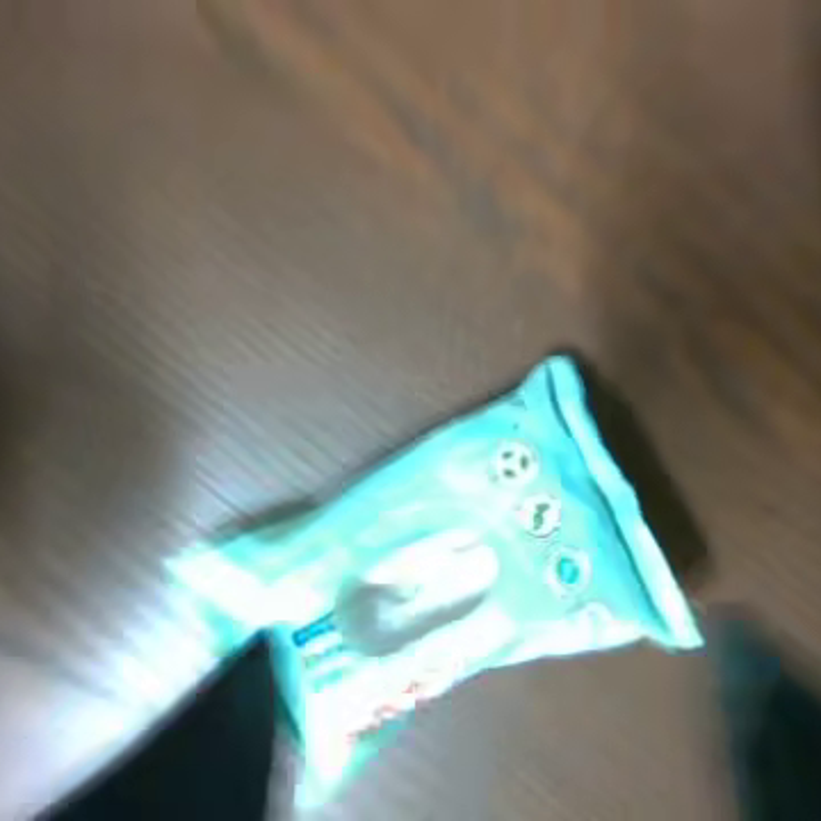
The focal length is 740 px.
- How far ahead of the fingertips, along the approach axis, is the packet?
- Along the gripper's pointing direction, the packet lies ahead of the fingertips by 3.8 inches.
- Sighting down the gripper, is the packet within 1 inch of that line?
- no
